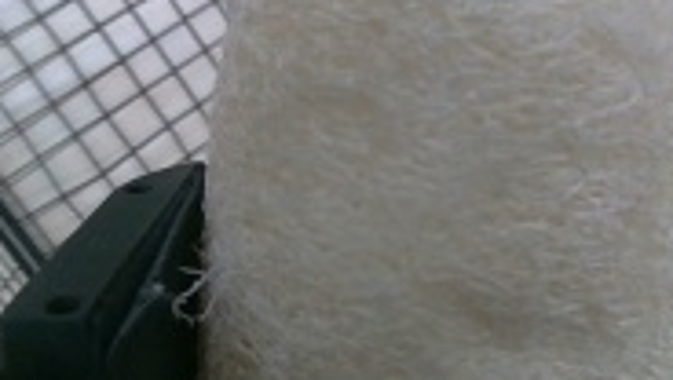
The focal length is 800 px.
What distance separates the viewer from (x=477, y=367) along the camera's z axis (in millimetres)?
73

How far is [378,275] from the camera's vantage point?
0.074m

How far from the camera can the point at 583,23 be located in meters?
0.067

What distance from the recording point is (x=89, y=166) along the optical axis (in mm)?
265

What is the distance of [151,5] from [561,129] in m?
0.220

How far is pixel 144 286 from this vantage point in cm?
7.8

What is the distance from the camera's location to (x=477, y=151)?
0.070m

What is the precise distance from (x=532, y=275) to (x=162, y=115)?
0.214 metres

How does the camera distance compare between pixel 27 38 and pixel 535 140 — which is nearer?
pixel 535 140

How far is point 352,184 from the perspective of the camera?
0.241ft

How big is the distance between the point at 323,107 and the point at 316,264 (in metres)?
0.015

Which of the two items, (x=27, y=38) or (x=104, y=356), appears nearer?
(x=104, y=356)

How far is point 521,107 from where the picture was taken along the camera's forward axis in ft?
0.224

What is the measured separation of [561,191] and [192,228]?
0.136 feet

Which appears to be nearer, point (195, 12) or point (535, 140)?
point (535, 140)

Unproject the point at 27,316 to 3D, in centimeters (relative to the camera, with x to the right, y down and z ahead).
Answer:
(-2.5, 1.0, 6.7)

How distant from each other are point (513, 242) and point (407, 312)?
0.012m

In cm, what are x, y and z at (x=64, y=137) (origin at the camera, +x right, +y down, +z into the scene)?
(-8.7, -1.7, 26.3)

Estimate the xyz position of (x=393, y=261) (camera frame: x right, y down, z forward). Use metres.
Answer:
(0.005, 0.006, 0.073)

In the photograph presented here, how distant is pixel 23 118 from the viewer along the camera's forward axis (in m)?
0.259
